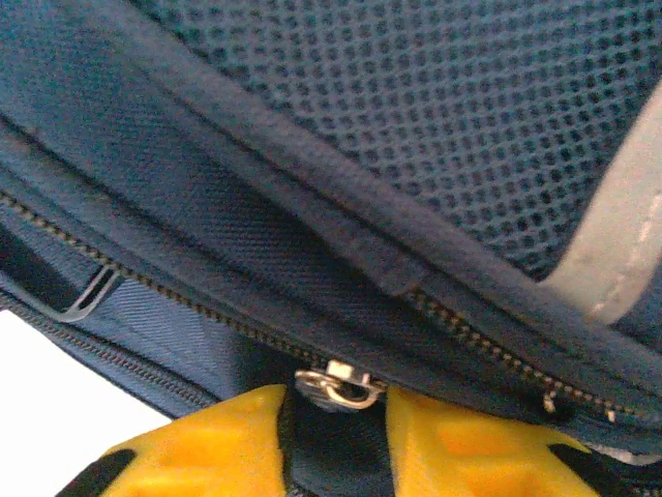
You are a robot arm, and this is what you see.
Operator: Measure how far the spot at pixel (x=503, y=329) and the spot at pixel (x=587, y=421) are from each other. [m] No need to be exact.
Robot: ~0.03 metres
Operator: how far is it the spot at pixel (x=350, y=282) to the spot at pixel (x=383, y=174)
[m] No need to be exact.
Robot: Around 0.02 metres, point to point.
Operator: Give me the range from the camera to the spot at pixel (x=486, y=311). [m] No need to be exact.
Robot: Depth: 0.06 metres.
Operator: how far apart the spot at pixel (x=486, y=311) and the spot at pixel (x=28, y=161)
[m] No need to be exact.
Robot: That's roughly 0.08 metres.
Operator: Along the viewing direction, how far away is the spot at pixel (x=587, y=421)? [m] No need to be exact.
Robot: 0.07 metres from the camera.
Operator: How far away does the spot at pixel (x=28, y=161) sit from the point where this was shot? [m] No need to be exact.
Robot: Around 0.06 metres.
